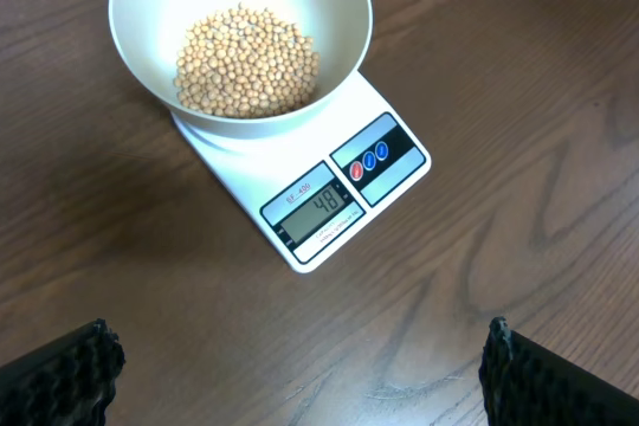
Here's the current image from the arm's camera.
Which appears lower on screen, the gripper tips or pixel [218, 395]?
pixel [218, 395]
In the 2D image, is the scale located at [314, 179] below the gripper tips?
nope
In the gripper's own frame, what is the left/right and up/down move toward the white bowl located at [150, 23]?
left 10.8 cm, then up 7.5 cm
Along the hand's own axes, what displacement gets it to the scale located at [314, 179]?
right 0.8 cm, then down 3.7 cm, then forward 21.5 cm
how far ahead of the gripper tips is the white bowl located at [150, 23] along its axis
about 23.0 cm
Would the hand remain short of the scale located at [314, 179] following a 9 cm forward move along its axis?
yep
